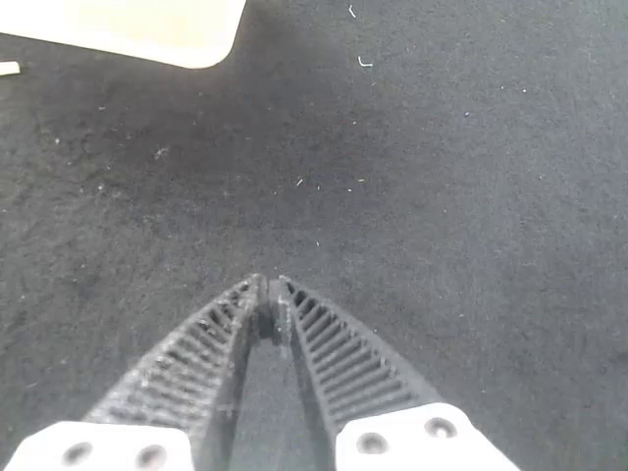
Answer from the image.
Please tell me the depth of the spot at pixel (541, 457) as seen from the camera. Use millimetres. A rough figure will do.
Close to 153 mm.

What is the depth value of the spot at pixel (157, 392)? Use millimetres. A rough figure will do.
Looks like 87 mm.

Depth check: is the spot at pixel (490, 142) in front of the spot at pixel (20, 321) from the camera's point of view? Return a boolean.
false

